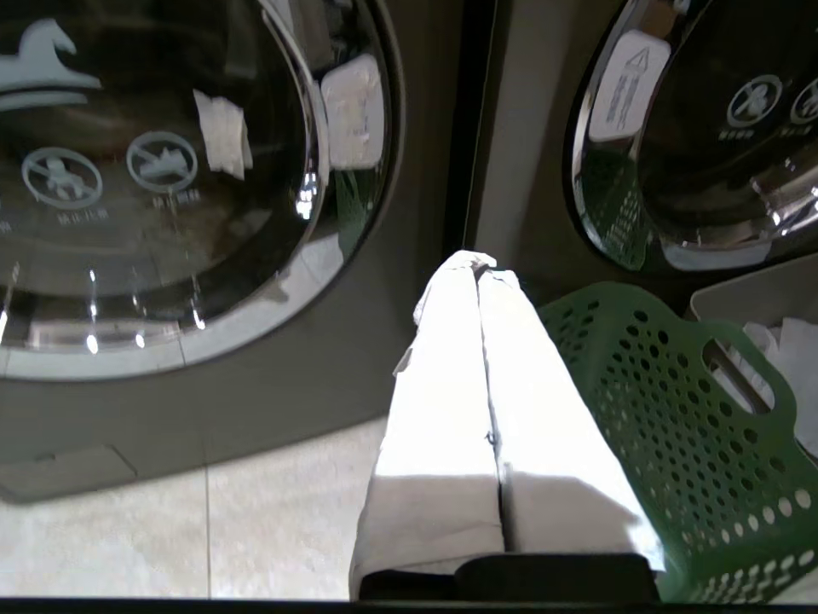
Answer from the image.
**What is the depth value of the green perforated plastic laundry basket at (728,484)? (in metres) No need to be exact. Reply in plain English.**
The camera is 0.66 meters from the green perforated plastic laundry basket at (728,484).

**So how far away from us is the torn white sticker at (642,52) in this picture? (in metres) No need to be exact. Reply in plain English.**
Around 0.45 meters.

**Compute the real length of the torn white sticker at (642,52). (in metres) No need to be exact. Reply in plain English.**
I make the torn white sticker at (642,52) about 0.09 meters.

